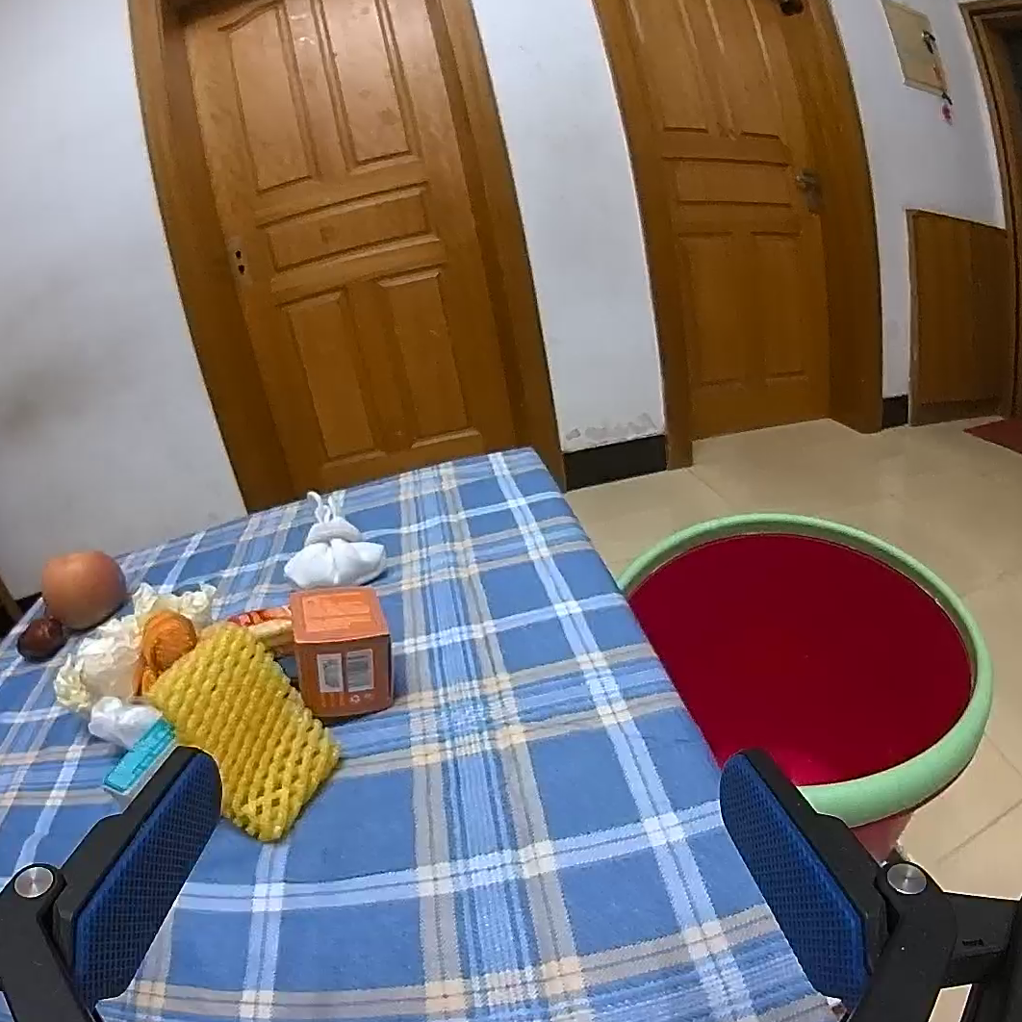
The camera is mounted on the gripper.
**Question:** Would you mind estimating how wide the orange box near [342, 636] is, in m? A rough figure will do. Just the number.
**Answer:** 0.04

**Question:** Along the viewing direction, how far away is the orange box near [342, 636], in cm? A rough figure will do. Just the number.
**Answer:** 26

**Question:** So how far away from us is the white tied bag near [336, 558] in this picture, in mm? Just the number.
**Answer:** 383

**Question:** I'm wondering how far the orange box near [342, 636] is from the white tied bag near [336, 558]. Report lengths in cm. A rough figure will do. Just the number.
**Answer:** 13

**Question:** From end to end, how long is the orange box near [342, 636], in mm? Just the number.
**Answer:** 63

